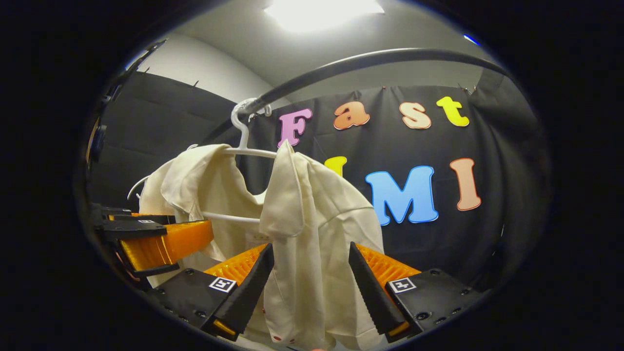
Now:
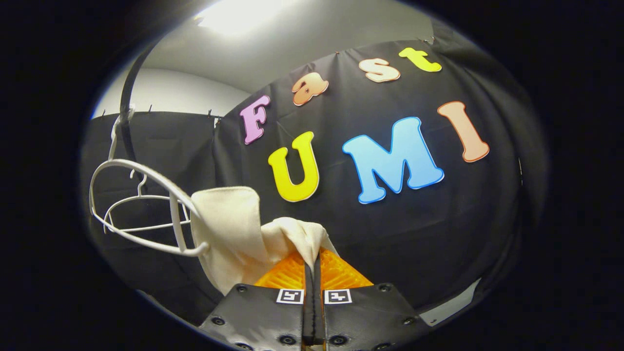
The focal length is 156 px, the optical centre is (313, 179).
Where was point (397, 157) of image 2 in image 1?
[406, 196]
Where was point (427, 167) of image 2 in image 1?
[427, 208]
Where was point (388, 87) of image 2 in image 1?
[417, 135]
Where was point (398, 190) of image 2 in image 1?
[399, 221]
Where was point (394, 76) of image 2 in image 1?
[425, 125]
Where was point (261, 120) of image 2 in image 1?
[299, 130]
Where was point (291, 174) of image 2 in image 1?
hidden
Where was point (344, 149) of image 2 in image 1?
[367, 179]
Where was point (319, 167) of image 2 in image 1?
hidden
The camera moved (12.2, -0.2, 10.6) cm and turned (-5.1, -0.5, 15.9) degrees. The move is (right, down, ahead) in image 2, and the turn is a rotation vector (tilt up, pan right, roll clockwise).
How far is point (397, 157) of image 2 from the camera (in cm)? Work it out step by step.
Same point in image 1: (406, 196)
Lens distortion: too large to triangulate
Estimated depth: about 51.1 cm
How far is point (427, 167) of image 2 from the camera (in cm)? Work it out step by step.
Same point in image 1: (427, 208)
Lens distortion: too large to triangulate
Estimated depth: about 45.5 cm
